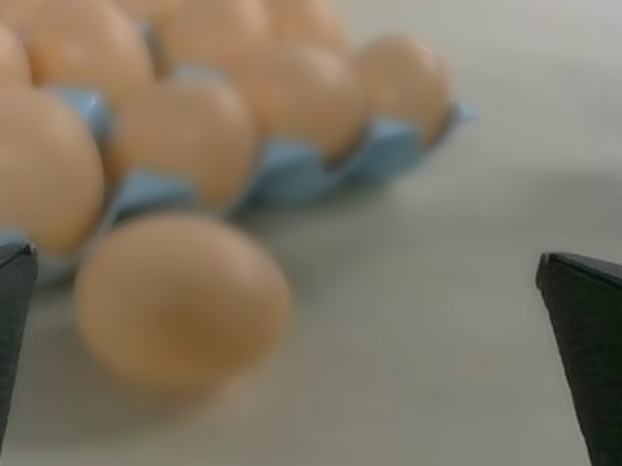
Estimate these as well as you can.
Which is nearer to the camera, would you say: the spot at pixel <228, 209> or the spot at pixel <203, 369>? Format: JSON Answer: {"value": "spot at pixel <203, 369>"}
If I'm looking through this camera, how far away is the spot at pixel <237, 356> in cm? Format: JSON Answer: {"value_cm": 16.2}
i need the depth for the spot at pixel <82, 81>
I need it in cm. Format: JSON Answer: {"value_cm": 21.3}
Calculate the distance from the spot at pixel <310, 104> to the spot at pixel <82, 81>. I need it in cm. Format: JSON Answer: {"value_cm": 6.7}
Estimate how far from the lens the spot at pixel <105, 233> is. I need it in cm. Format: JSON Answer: {"value_cm": 17.9}
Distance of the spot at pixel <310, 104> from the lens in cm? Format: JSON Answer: {"value_cm": 22.1}
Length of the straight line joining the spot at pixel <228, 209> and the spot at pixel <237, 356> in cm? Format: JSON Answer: {"value_cm": 5.4}
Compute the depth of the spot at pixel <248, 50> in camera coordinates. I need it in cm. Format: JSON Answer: {"value_cm": 25.1}
